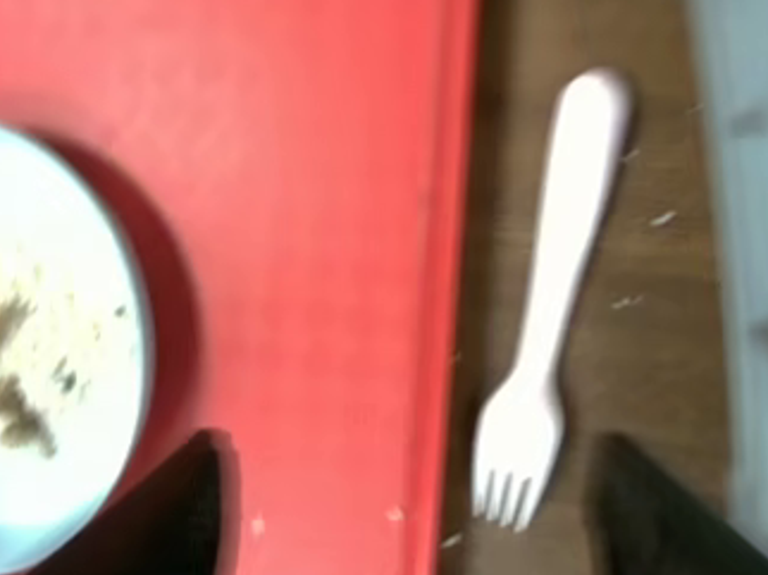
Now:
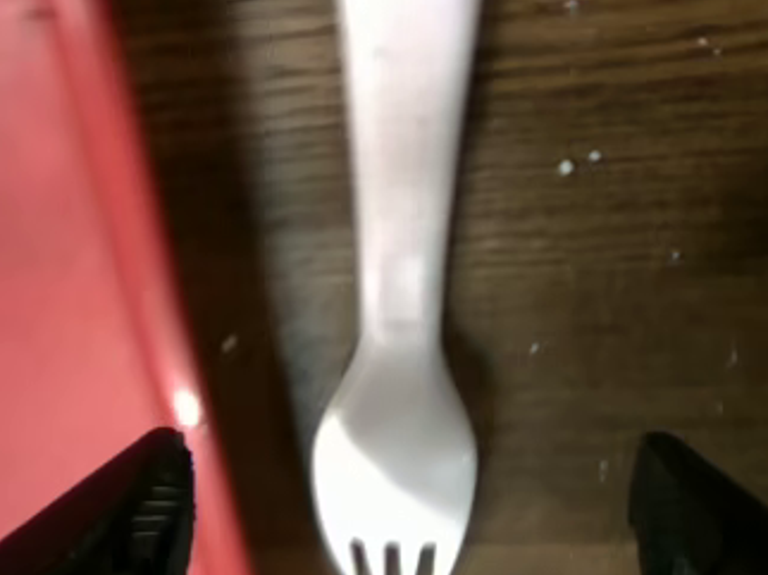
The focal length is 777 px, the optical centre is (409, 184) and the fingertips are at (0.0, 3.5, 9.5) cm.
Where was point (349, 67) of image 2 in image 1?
[536, 247]
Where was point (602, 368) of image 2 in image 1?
[627, 408]
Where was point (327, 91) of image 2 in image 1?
[524, 255]
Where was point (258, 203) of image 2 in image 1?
[488, 297]
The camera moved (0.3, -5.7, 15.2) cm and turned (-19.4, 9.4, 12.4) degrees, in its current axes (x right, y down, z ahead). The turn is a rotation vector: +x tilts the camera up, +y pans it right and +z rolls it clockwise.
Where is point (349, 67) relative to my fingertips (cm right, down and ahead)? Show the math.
Match in image 1: (536, 247)
Lens distortion: small
Corrected for the turn = (536, 247) rotated by (19.4, -9.4, -12.4) degrees = (391, -34)
Parallax in y = -34 - 67 = -101 px
Pixels from centre = -34 - 184 = -218 px
Depth = (focal length × move down - pixels from centre × move ahead) / parallax = (777 × (-5.7) - (-218) × 15.2) / (-101) = (-4428.9 - (-3313.6)) / (-101) = -1115.3 / (-101) = 11.0 cm
Right of the camera = (x - centre x) × depth / focal length = (349 - 409) × 11.0 / 777 = -0.8 cm
Down from the camera = (y - centre y) × depth / focal length = (67 - 184) × 11.0 / 777 = -1.7 cm
Offset = (right, down, depth) - fingertips = (-0.8, -1.7, 11.0) - (0.0, 3.5, 9.5) = (-0.8, -5.2, 1.5) cm
Between the fingers? no
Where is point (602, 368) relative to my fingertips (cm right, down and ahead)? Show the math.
Match in image 1: (627, 408)
Lens distortion: small
Corrected for the turn = (627, 408) rotated by (19.4, -9.4, -12.4) degrees = (502, 102)
Parallax in y = 102 - 368 = -266 px
Pixels from centre = 102 - 184 = -82 px
Depth = (focal length × move down - pixels from centre × move ahead) / parallax = (777 × (-5.7) - (-82) × 15.2) / (-266) = (-4428.9 - (-1246.4)) / (-266) = -3182.5 / (-266) = 12.0 cm
Right of the camera = (x - centre x) × depth / focal length = (602 - 409) × 12.0 / 777 = 3.0 cm
Down from the camera = (y - centre y) × depth / focal length = (368 - 184) × 12.0 / 777 = 2.8 cm
Offset = (right, down, depth) - fingertips = (3.0, 2.8, 12.0) - (0.0, 3.5, 9.5) = (3.0, -0.7, 2.5) cm
Between the fingers? no
